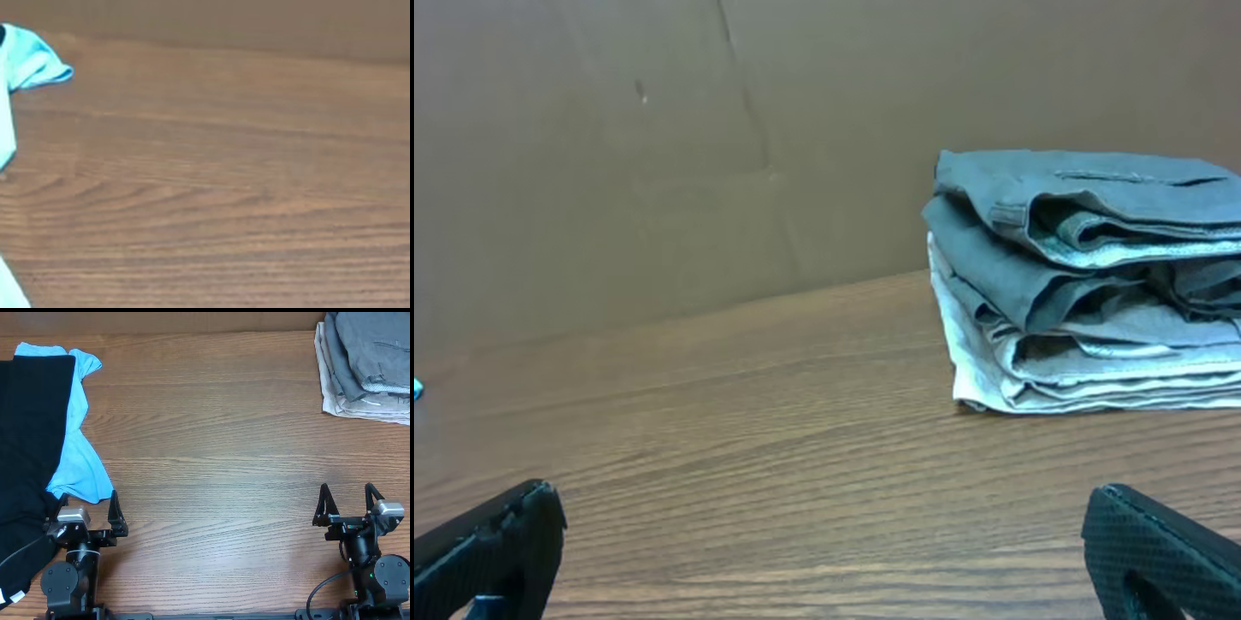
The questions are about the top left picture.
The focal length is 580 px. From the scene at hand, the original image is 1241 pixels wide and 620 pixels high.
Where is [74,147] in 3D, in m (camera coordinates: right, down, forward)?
(-0.098, -0.005, 0.430)

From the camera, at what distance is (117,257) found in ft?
1.129

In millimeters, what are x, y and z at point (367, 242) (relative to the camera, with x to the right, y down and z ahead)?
(103, 56, 395)

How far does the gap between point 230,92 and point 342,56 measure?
0.569 feet

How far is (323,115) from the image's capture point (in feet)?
1.741

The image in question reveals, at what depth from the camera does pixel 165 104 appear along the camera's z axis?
0.504 metres

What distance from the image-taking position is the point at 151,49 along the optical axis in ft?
1.959

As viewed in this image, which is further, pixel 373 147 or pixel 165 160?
pixel 373 147

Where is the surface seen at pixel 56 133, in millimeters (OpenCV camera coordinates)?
(-116, -16, 443)

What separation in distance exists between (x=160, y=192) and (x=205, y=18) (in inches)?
10.47

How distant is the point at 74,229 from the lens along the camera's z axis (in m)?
0.356

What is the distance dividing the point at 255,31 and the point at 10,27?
10.16 inches

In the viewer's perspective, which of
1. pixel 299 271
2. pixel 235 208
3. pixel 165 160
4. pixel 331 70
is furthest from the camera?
pixel 331 70

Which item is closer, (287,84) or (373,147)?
(373,147)

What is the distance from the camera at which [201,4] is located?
0.595m

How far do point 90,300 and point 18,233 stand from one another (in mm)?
66

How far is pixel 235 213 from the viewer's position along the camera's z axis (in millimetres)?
397

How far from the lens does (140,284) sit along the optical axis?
33.0cm

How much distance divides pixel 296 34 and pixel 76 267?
0.392 metres

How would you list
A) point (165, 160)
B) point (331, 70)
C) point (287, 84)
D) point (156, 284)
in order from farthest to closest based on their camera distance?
point (331, 70) > point (287, 84) > point (165, 160) > point (156, 284)

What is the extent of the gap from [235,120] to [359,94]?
0.149 m

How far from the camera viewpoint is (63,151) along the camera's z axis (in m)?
0.423

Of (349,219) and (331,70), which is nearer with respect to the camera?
(349,219)
